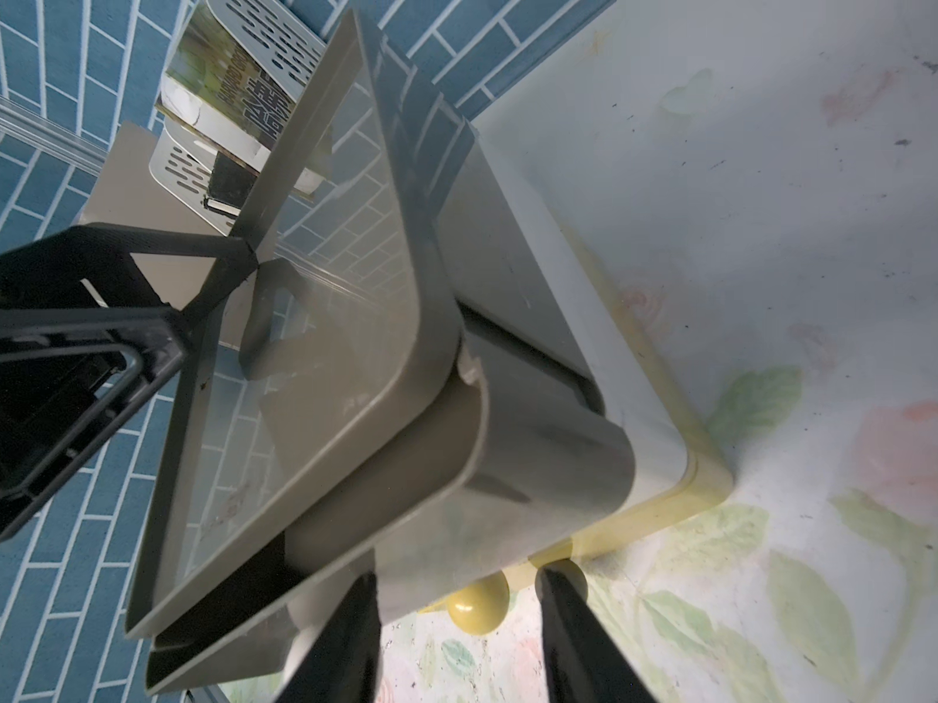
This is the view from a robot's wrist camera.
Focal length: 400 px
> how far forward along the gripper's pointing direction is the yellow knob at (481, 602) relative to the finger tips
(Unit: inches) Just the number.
2.0
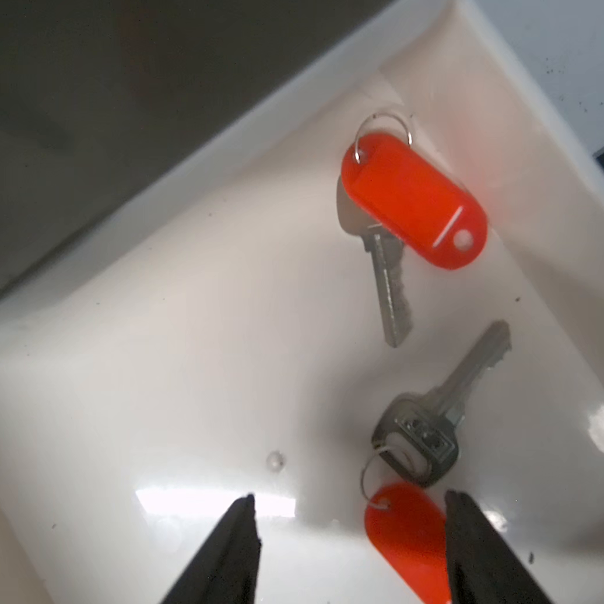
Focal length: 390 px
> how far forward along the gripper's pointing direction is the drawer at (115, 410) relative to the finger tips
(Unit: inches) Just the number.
1.7
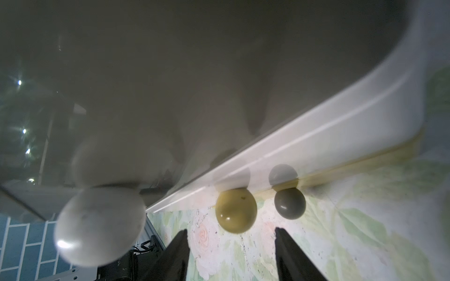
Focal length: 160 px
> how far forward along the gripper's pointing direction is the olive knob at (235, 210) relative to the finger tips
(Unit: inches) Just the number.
0.6
